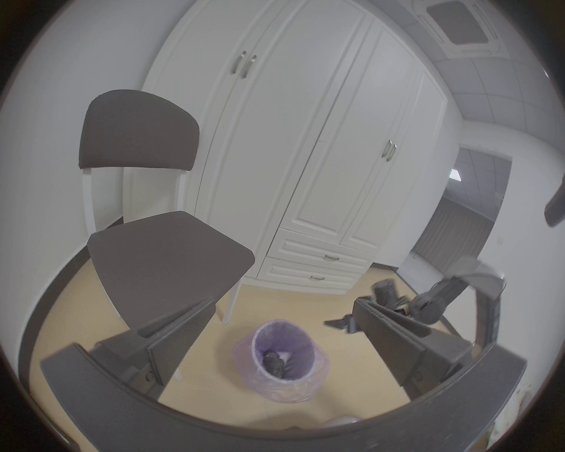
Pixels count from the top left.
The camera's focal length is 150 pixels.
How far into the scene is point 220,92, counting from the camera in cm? 43.4 cm
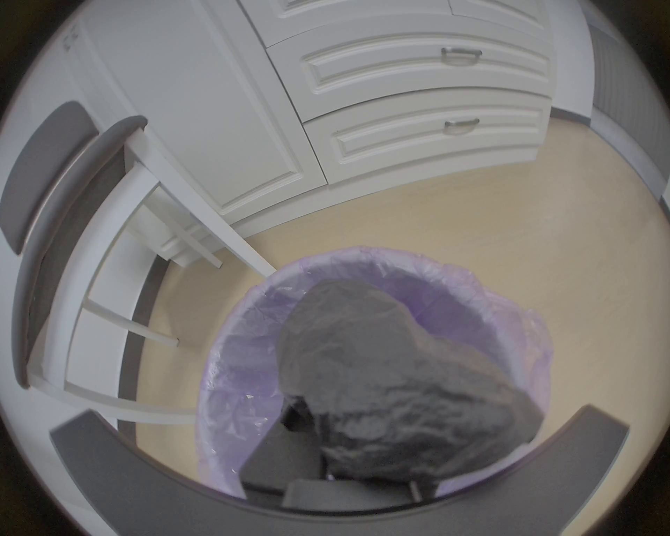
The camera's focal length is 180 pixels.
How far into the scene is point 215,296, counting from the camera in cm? 52.9 cm
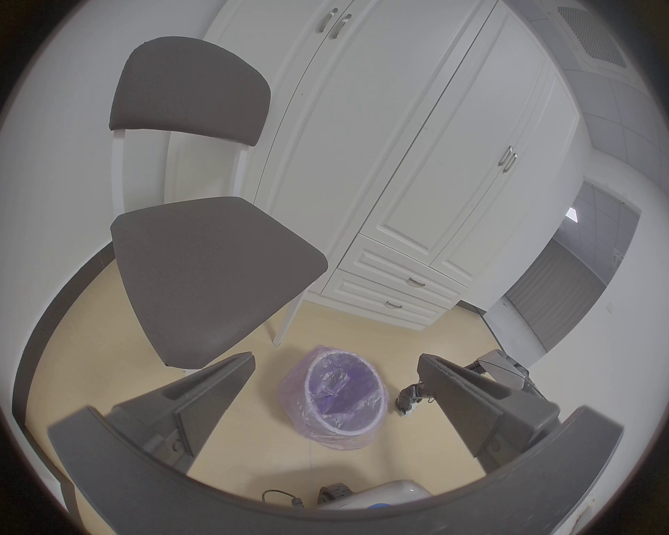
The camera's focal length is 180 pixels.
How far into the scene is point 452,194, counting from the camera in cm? 59.5 cm
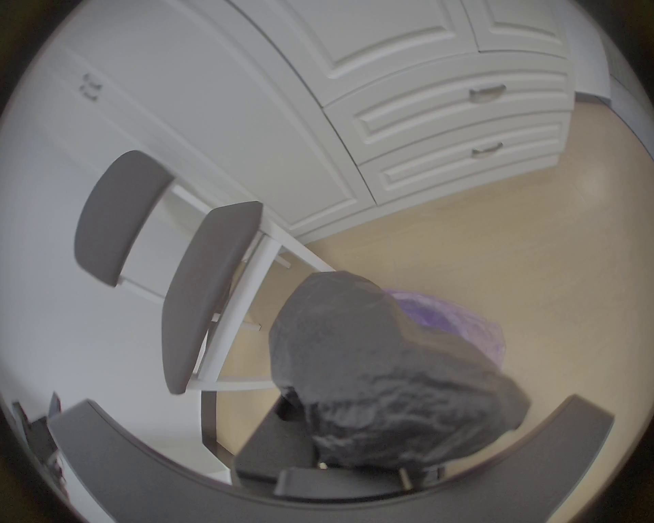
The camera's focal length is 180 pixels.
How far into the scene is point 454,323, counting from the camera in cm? 21.7 cm
